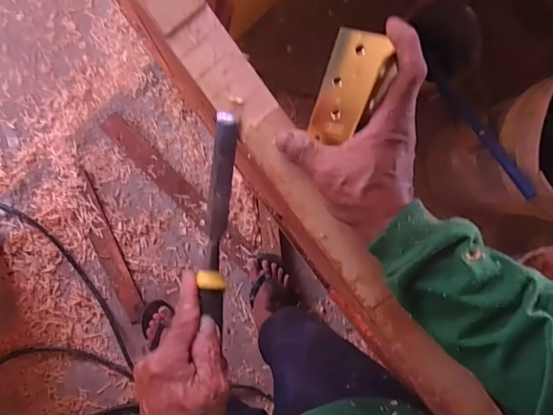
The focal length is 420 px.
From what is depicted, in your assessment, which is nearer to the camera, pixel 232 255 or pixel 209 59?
pixel 209 59

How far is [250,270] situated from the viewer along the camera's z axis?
1138 millimetres

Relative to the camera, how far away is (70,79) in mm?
1131

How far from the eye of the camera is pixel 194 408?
0.289 m

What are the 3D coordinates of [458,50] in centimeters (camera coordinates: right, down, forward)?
(42.2, -36.4, 111.0)

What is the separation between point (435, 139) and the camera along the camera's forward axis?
3.877 ft

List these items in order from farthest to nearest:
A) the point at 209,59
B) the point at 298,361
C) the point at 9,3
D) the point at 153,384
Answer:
the point at 9,3, the point at 298,361, the point at 209,59, the point at 153,384

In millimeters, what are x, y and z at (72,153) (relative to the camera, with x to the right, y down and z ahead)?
(-535, -141, 1072)

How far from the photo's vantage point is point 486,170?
3.392ft

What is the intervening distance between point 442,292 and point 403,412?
235mm

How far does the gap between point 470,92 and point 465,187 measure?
22.2 centimetres

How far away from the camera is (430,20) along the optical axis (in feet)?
3.645

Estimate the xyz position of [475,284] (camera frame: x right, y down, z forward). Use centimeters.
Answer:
(13.2, 5.3, 29.9)

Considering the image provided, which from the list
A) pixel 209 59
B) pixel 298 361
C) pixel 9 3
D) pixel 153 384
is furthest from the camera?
pixel 9 3

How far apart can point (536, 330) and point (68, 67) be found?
120.5cm

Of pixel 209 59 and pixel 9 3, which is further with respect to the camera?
pixel 9 3

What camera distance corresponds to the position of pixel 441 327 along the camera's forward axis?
1.075ft

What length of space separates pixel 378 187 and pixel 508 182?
767 mm

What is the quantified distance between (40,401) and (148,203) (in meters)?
0.617

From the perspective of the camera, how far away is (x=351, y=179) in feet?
1.057

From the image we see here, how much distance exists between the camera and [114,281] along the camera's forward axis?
1.084 m

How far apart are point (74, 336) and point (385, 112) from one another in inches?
41.45

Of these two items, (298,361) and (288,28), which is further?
(288,28)
